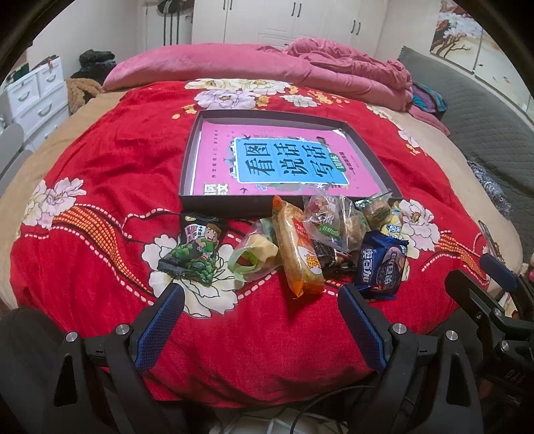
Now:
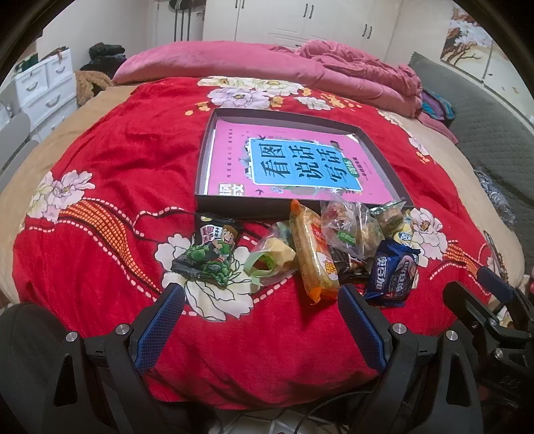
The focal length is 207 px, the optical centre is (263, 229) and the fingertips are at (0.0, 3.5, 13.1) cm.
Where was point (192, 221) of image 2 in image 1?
[177, 221]
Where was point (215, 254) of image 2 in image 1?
[198, 252]
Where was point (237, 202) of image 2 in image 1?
[221, 201]
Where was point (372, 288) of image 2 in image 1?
[359, 282]
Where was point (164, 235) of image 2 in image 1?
[151, 236]
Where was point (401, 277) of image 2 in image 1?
[389, 269]
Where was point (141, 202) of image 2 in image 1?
[129, 205]
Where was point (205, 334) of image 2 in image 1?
[191, 331]
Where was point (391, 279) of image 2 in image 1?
[378, 272]
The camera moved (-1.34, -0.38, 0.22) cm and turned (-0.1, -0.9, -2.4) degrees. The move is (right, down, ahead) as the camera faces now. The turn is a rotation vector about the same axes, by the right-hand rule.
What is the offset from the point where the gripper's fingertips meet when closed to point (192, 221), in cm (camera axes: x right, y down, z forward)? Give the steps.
Match in image 1: (177, 221)
Lens distortion: too large to triangulate
Estimated depth ≈ 20.4 cm
Right of the camera ≈ -7.3 cm
Down from the camera ≈ -0.8 cm
From the fingertips = (right, down, depth) − fingertips = (-7.3, -0.8, 20.4) − (0.0, 3.5, 13.1) = (-7.3, -4.3, 7.3) cm
Is that point where the fingertips would close? no
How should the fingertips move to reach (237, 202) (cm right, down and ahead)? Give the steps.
Match in image 1: (221, 201)
Lens distortion: too large to triangulate
Estimated depth ≈ 20.5 cm
Right of the camera = (x − centre x) × depth / focal length = (237 − 263) × 20.5 / 207 = -2.6 cm
Down from the camera = (y − centre y) × depth / focal length = (202 − 229) × 20.5 / 207 = -2.7 cm
From the fingertips = (right, down, depth) − fingertips = (-2.6, -2.7, 20.5) − (0.0, 3.5, 13.1) = (-2.6, -6.2, 7.4) cm
Is that point where the fingertips would close? no
